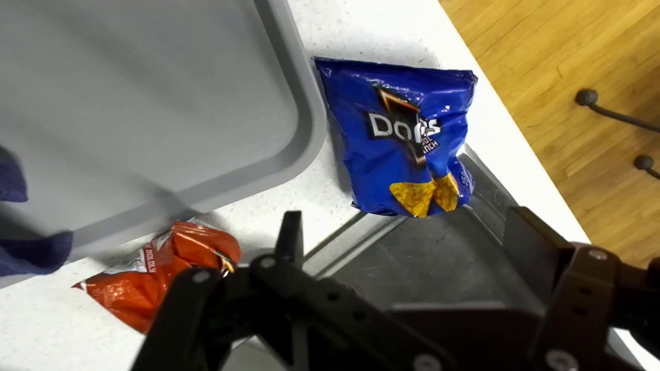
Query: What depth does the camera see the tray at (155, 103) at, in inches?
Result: Somewhere near 10.6 inches.
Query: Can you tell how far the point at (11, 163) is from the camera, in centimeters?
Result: 27.1 centimeters.
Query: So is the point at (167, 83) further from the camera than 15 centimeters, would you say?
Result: Yes
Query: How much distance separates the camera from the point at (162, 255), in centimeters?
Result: Maybe 30.6 centimeters.
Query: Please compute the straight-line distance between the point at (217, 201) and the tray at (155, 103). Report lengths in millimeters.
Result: Best guess: 88 millimeters.
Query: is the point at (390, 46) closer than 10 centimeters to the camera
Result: No
